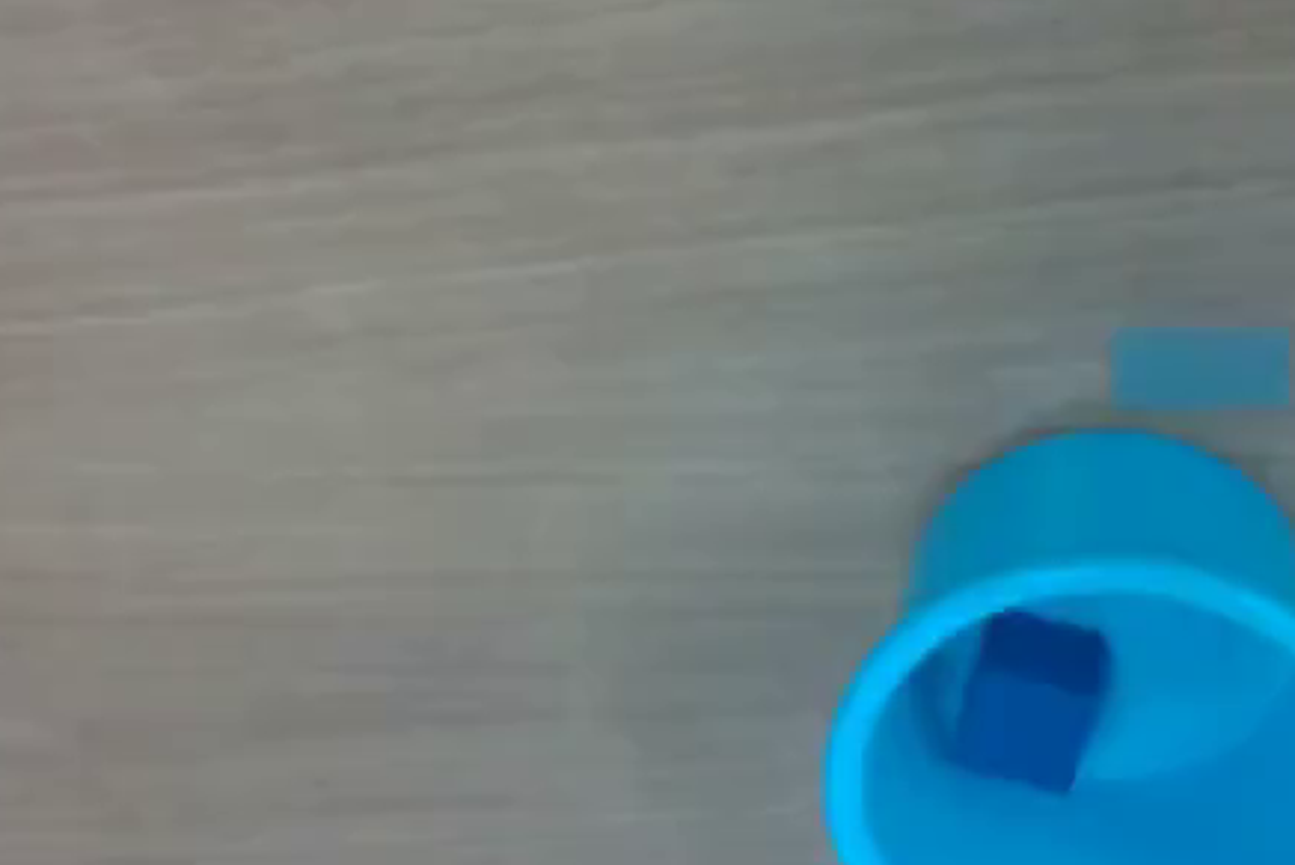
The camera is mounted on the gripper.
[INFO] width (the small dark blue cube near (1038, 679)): 27mm
